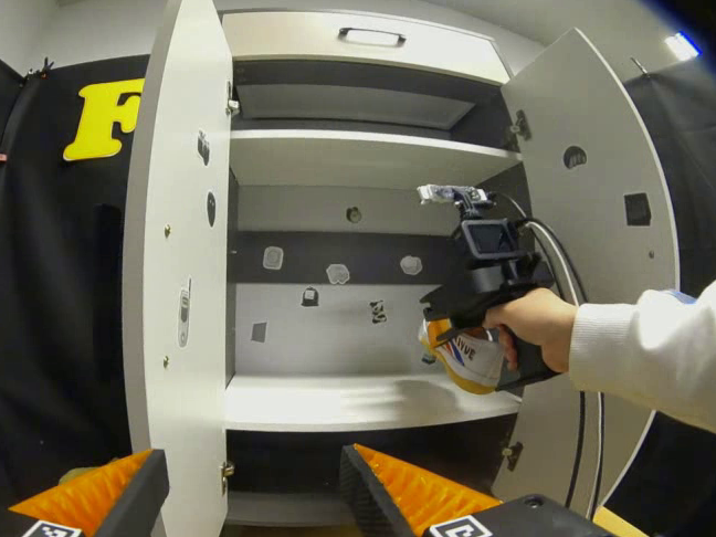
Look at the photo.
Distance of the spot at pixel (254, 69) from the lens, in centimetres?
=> 50.9cm.
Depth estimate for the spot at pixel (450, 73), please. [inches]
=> 21.6in.
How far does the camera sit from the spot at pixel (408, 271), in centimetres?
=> 78.2cm.
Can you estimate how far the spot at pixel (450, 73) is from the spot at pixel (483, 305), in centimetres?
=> 48.8cm.
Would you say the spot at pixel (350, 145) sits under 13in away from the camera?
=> No.
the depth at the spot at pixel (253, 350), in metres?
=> 0.696m.
